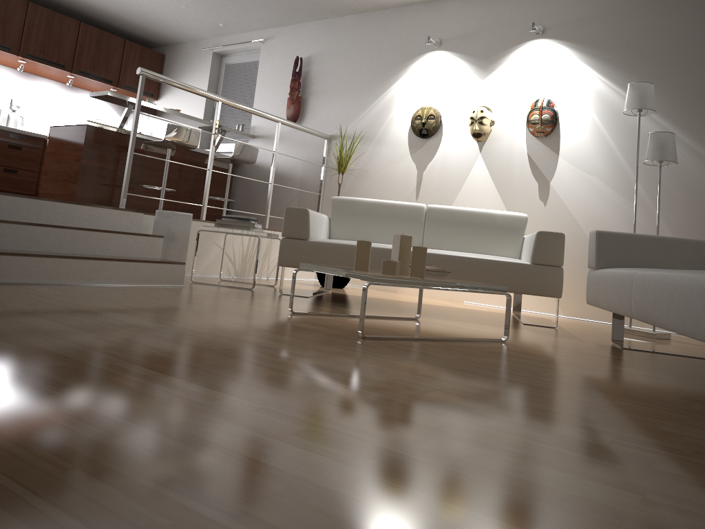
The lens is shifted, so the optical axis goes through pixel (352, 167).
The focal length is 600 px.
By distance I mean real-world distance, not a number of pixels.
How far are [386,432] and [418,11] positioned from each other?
521 cm

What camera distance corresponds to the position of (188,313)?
8.46ft

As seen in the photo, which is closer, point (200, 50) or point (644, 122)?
point (644, 122)

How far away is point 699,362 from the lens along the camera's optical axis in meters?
2.75

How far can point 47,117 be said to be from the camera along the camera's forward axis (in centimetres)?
749

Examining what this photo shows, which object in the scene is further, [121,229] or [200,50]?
[200,50]

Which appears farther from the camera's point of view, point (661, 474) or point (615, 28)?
point (615, 28)

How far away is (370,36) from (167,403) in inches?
211

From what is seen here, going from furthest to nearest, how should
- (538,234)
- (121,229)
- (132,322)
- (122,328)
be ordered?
(121,229)
(538,234)
(132,322)
(122,328)

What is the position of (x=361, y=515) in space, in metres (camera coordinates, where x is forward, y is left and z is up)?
(0.78, -0.01, -0.45)

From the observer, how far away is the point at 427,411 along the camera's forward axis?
135cm

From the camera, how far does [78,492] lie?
2.50ft

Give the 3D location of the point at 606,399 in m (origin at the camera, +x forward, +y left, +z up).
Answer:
(1.70, -0.72, -0.65)

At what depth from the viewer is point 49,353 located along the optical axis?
1524mm

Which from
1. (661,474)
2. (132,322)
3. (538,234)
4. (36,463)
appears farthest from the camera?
(538,234)

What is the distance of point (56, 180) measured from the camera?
18.2 ft

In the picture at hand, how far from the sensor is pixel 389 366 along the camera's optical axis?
184 cm

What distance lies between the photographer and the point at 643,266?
3.03m

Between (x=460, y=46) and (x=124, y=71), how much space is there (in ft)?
14.5

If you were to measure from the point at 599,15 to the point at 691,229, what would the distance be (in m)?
1.83

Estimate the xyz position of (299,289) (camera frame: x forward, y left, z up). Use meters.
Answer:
(4.60, 0.41, -0.93)

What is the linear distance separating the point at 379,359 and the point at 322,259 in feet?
6.33

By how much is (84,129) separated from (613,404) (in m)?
5.03
